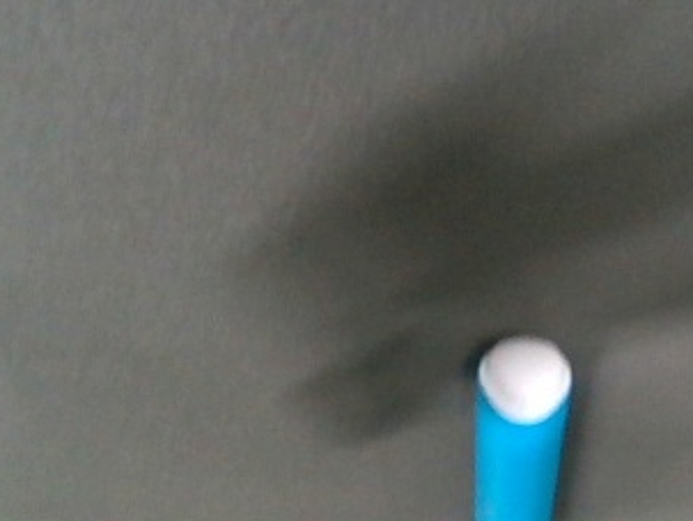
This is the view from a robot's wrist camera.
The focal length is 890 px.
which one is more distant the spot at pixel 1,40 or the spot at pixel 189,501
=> the spot at pixel 189,501
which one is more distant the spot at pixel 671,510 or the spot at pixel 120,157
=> the spot at pixel 671,510
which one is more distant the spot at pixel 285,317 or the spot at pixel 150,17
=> the spot at pixel 285,317
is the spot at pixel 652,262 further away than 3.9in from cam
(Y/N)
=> Y
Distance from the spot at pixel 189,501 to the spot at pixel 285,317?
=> roughly 2.7in
